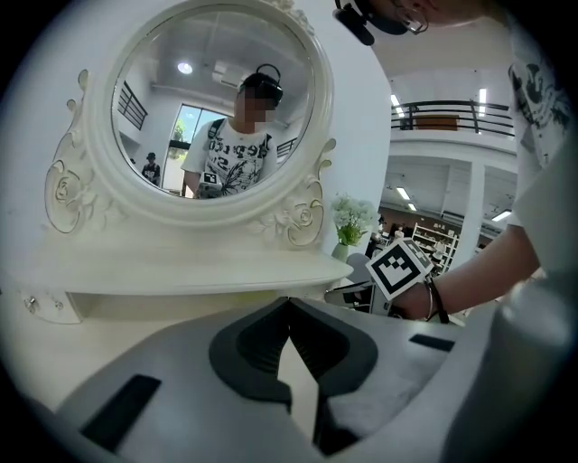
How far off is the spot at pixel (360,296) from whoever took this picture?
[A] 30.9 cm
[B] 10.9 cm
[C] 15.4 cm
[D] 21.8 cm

D

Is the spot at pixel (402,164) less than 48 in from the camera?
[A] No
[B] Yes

A

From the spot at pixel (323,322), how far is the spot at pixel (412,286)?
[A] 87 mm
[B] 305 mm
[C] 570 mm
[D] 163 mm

D

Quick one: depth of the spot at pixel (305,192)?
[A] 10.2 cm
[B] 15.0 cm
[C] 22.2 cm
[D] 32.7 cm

D

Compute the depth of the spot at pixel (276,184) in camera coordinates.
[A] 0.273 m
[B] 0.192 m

A

